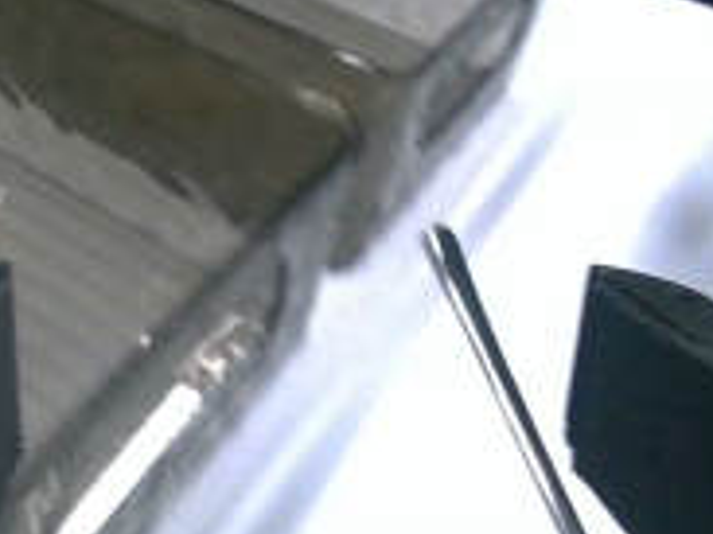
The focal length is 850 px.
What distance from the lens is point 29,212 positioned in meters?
0.265

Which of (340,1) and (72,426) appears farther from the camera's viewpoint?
(340,1)

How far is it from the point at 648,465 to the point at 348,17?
0.328 m

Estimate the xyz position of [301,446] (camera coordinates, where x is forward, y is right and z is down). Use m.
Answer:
(0.231, -0.016, 0.049)

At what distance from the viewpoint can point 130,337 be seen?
241 mm

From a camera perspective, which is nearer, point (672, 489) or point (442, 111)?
point (672, 489)

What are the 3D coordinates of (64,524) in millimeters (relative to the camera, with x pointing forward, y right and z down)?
(145, -52, 46)

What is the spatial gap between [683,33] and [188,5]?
29.0 cm

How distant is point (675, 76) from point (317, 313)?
0.775 ft

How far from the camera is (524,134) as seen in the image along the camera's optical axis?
35.5 centimetres

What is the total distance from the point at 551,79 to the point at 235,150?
196 mm

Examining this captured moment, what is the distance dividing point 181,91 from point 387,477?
0.119 metres

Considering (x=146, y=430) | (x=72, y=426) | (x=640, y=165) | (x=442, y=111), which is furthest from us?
(x=640, y=165)

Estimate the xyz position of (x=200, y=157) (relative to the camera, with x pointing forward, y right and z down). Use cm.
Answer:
(24.7, -4.7, -3.2)

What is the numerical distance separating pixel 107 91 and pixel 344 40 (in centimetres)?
15.6

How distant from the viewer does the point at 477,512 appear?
0.232 meters

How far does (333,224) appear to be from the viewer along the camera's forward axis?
0.216 metres

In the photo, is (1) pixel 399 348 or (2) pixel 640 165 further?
(2) pixel 640 165

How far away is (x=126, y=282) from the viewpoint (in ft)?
0.837

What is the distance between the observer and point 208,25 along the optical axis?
237mm

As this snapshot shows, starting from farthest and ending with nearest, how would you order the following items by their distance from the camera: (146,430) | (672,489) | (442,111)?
(442,111)
(146,430)
(672,489)

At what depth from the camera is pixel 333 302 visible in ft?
0.884

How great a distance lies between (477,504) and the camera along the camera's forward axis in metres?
0.233
